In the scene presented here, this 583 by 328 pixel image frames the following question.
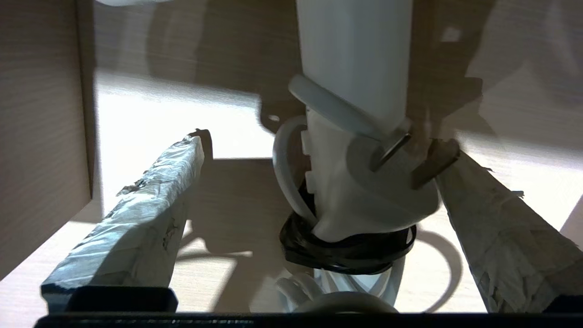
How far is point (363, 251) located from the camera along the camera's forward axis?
0.14 metres

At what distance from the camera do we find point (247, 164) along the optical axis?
170mm

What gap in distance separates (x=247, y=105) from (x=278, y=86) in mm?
20

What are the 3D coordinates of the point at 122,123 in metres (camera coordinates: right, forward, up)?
(-0.095, 0.163, 0.023)

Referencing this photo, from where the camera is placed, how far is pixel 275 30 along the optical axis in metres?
0.15

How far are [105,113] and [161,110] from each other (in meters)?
0.03

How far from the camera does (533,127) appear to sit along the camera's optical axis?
16.7cm

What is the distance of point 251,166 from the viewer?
171 mm

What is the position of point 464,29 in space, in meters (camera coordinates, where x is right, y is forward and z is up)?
(0.087, 0.147, 0.068)

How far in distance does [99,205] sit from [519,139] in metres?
0.25

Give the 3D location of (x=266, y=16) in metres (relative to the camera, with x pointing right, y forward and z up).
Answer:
(-0.013, 0.144, 0.073)

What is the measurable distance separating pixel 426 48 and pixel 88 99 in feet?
0.59

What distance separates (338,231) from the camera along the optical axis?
12.4 cm

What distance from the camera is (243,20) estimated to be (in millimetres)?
144

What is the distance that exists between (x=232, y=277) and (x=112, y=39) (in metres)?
0.16

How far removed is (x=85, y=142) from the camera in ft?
0.54

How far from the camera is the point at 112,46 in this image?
0.15 m
